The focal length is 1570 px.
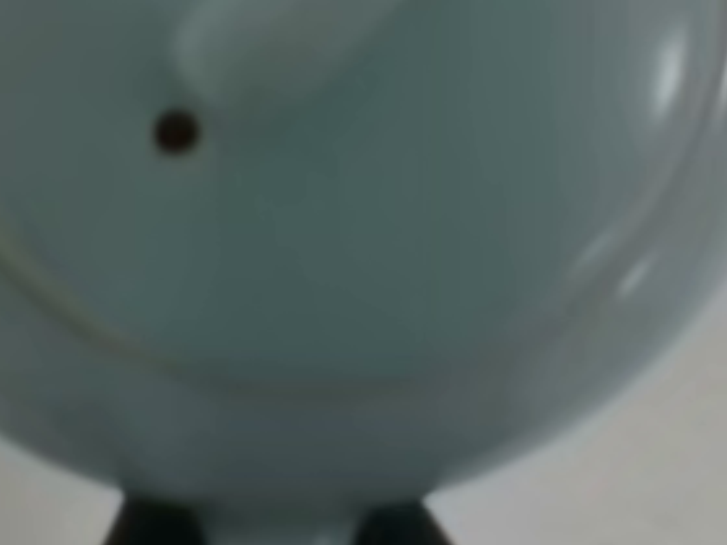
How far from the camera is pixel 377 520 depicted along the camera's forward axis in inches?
4.35

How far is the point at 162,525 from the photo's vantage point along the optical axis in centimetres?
10.9

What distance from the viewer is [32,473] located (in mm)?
176

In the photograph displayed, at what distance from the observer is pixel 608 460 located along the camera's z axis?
0.186 m

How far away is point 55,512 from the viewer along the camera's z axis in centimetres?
17.8

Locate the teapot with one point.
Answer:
(307,216)
